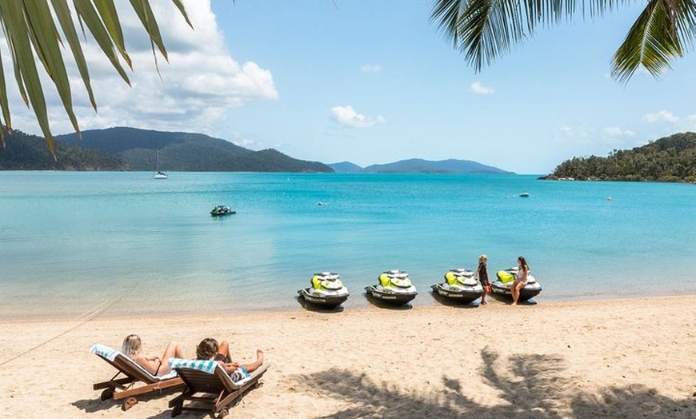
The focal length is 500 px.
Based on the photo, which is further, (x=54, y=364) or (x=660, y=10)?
(x=54, y=364)

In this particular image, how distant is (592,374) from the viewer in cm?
712

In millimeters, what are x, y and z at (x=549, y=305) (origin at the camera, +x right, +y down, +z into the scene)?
(5478, 2624, 13500)

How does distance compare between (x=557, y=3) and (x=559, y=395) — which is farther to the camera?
(x=559, y=395)

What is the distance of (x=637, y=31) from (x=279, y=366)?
6.97 metres

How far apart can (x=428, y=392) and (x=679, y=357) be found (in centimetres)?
430

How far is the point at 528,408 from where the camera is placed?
20.0ft

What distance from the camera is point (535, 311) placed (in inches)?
493

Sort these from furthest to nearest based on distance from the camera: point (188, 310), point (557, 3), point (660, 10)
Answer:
1. point (188, 310)
2. point (660, 10)
3. point (557, 3)

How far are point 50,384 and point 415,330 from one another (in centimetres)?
644

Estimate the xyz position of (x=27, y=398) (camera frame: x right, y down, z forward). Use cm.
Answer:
(-433, 255, 670)

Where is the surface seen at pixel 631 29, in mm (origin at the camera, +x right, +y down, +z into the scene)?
(3700, -2343, 6469)

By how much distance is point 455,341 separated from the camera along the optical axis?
9266mm

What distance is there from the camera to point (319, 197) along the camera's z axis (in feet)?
236

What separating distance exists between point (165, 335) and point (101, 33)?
10.4 meters

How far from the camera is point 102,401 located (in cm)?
658

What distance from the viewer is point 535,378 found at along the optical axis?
283 inches

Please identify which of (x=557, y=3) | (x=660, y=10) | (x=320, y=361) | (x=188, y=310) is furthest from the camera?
(x=188, y=310)

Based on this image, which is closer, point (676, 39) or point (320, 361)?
point (676, 39)

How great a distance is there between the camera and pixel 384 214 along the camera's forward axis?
45750mm

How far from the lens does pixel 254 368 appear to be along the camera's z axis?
6977 millimetres

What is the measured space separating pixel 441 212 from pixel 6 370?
1733 inches

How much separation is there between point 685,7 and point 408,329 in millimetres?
7169
